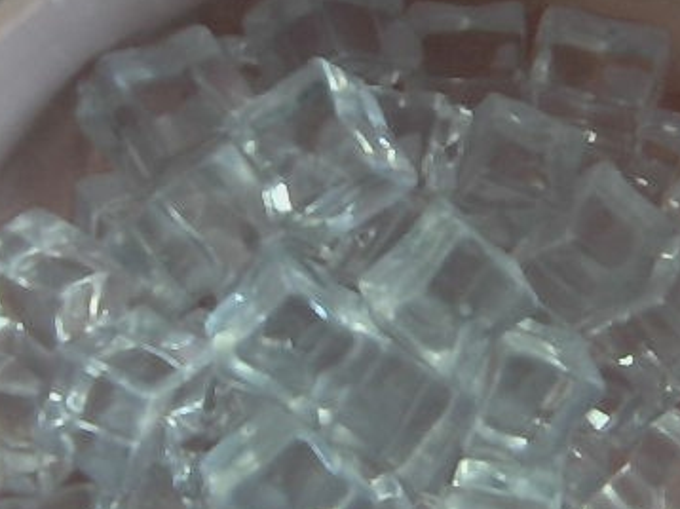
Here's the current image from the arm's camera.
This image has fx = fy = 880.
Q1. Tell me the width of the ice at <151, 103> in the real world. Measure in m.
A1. 0.029 metres

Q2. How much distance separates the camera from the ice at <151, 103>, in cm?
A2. 15.7 centimetres

